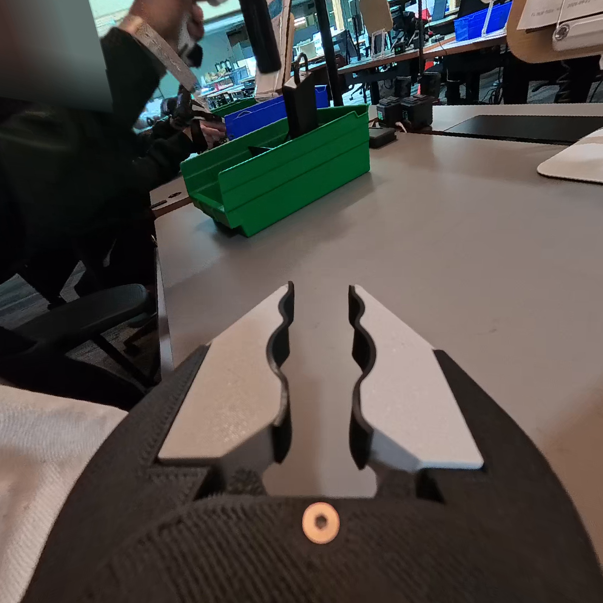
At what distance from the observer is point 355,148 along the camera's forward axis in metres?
0.515

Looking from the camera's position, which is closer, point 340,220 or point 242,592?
point 242,592

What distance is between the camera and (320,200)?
52.2 centimetres

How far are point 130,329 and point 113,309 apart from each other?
5.186 ft

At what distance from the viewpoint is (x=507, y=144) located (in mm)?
474

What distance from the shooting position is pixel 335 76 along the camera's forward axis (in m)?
1.534

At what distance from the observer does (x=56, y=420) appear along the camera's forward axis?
238mm

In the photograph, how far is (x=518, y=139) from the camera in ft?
1.567

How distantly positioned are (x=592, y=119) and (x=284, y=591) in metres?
0.688

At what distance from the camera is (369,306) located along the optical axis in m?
0.113

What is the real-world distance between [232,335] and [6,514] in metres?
0.209

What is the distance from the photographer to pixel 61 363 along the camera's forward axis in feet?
1.133

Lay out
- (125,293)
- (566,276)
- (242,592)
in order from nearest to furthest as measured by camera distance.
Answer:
(242,592)
(566,276)
(125,293)

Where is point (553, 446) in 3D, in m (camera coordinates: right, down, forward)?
(0.137, 0.079, 0.151)

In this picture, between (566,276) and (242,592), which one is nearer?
(242,592)

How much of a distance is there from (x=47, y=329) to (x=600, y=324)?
1.840ft

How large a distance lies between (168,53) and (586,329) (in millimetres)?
540

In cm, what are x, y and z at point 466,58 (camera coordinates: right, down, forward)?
(98.4, -142.1, 177.4)

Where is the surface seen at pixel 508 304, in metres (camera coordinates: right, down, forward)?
(0.168, 0.003, 0.233)

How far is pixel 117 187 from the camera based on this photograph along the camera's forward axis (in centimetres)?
48.4

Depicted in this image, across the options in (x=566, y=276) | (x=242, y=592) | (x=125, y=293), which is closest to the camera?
(x=242, y=592)

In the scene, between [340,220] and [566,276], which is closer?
[566,276]

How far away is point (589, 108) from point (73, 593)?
0.764m
